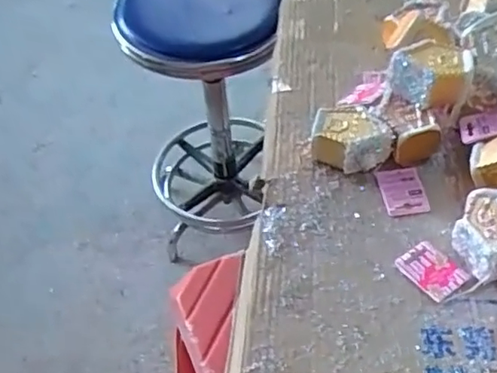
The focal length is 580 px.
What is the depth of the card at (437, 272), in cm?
57.3
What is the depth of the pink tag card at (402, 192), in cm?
63.2
